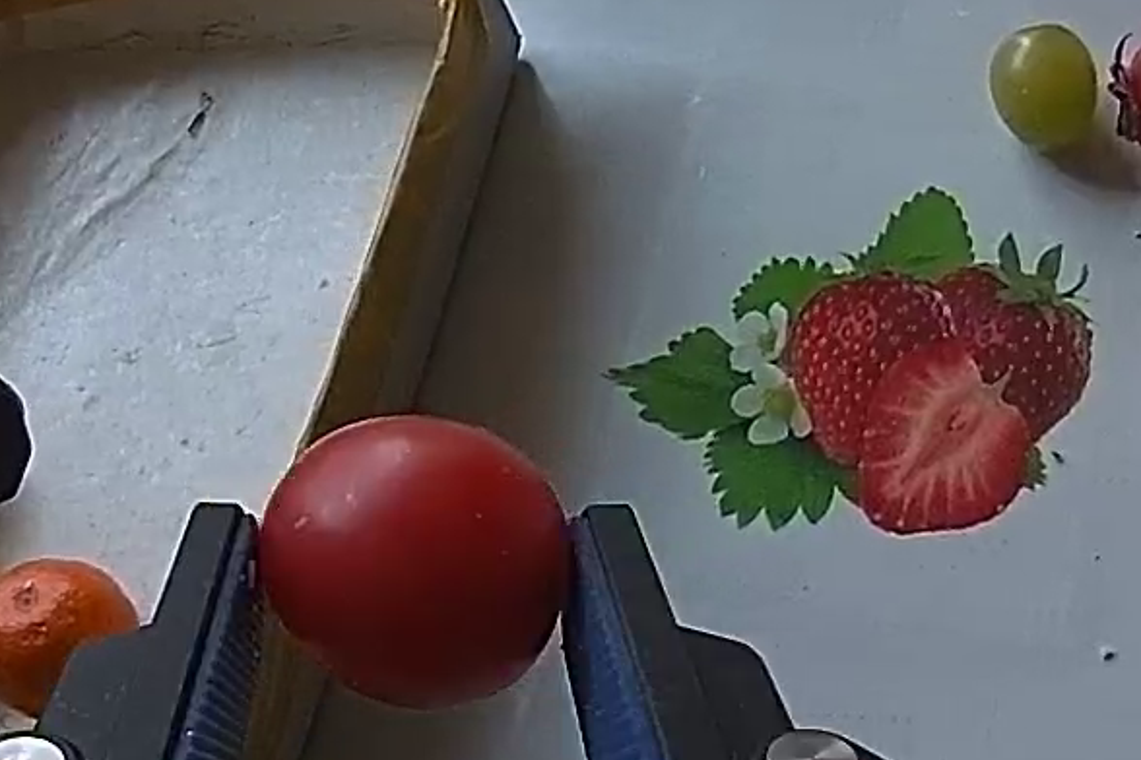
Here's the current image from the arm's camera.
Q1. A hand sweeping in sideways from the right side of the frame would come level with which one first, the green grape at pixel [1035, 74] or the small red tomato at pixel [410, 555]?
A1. the green grape

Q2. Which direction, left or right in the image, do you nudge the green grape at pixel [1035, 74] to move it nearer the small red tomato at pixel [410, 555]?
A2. left

